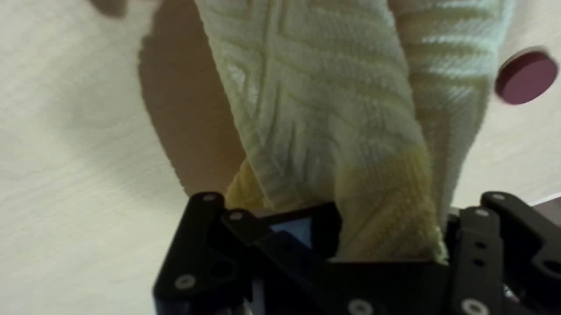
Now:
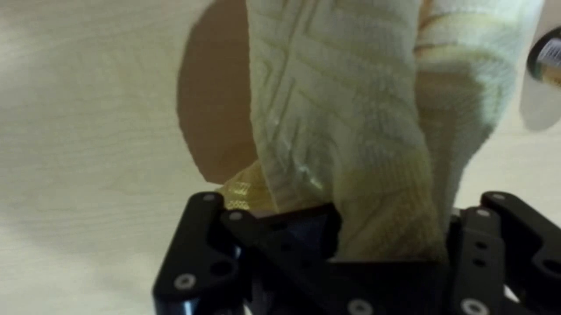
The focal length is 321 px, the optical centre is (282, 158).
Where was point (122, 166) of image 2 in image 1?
[57, 89]
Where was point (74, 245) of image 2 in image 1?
[74, 209]
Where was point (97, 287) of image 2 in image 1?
[129, 244]
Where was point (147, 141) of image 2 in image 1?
[63, 34]
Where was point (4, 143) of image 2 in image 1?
out of view
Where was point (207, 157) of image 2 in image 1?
[164, 31]
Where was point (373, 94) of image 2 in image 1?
moved
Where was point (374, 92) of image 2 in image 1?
moved
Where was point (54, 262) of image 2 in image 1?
[66, 232]
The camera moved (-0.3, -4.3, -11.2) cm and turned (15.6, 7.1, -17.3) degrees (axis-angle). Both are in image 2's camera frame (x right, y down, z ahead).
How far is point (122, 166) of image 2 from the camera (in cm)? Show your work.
Same point in image 1: (57, 89)
Lens distortion: small
Without the rotation = (57, 89) rotated by (-15.6, -7.1, 17.3) degrees = (26, 102)
Parallax in x = 26 - 122 = -96 px
Pixels from centre = 26 - 282 = -256 px
Depth = (focal length × move right - pixels from centre × move ahead) / parallax = (321 × (-0.3) - (-256) × (-11.2)) / (-96) = (-96.3 - 2867.2) / (-96) = -2963.5 / (-96) = 30.9 cm
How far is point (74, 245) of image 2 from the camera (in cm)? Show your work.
Same point in image 1: (74, 209)
Lens distortion: small
Without the rotation = (74, 209) rotated by (-15.6, -7.1, 17.3) degrees = (-24, 229)
Parallax in x = -24 - 74 = -98 px
Pixels from centre = -24 - 282 = -306 px
Depth = (focal length × move right - pixels from centre × move ahead) / parallax = (321 × (-0.3) - (-306) × (-11.2)) / (-98) = (-96.3 - 3427.2) / (-98) = -3523.5 / (-98) = 36.0 cm
